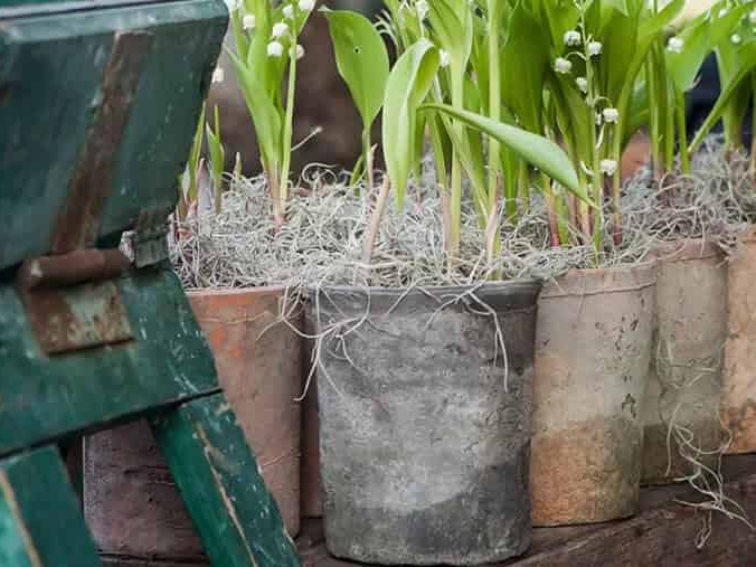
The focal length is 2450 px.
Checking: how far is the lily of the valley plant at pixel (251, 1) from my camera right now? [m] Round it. 1.3m.
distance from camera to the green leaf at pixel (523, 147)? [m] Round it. 1.1m.
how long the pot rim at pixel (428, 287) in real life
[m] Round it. 0.1m.
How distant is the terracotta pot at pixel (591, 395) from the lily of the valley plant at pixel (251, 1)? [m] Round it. 0.3m.
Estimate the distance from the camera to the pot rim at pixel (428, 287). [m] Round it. 1.2m.
